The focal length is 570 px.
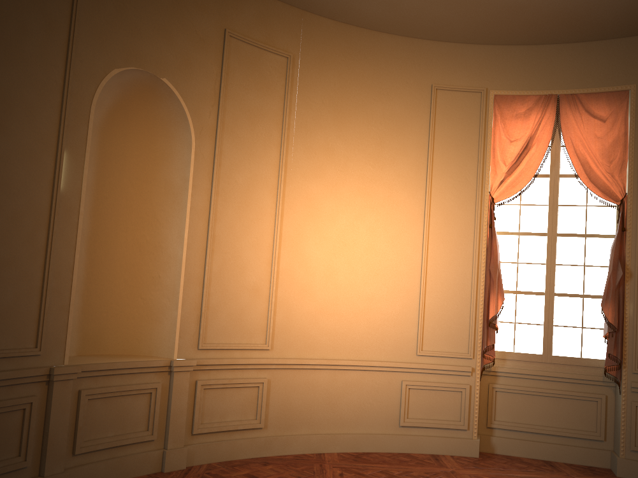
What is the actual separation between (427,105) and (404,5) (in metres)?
1.02

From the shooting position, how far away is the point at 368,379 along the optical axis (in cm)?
554

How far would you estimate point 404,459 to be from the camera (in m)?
5.26

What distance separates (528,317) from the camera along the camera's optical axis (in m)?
5.76

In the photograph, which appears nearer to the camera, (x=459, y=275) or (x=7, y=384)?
(x=7, y=384)

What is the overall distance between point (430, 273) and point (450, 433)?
162cm

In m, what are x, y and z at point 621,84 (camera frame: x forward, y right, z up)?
(5.54, 3.00, 1.53)

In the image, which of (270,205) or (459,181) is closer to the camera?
(270,205)

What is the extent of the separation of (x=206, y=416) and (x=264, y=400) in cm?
55

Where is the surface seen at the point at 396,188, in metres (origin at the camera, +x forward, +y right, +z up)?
(5.79, 0.79, 0.51)

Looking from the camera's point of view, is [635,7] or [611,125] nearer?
[635,7]

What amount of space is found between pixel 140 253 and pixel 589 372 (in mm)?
4426

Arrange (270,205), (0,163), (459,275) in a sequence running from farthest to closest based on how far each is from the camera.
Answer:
(459,275)
(270,205)
(0,163)

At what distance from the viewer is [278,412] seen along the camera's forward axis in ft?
17.1

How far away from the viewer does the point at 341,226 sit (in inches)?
221

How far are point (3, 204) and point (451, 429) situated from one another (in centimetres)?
437

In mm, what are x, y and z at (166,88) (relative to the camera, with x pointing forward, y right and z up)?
(4730, -1244, 1229)

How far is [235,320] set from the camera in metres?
5.04

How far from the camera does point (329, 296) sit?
5.50 metres

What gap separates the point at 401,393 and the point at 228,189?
2.61 metres

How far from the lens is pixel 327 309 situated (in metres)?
5.49

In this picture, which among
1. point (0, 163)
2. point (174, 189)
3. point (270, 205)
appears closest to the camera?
point (0, 163)

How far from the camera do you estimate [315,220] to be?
5.52 m
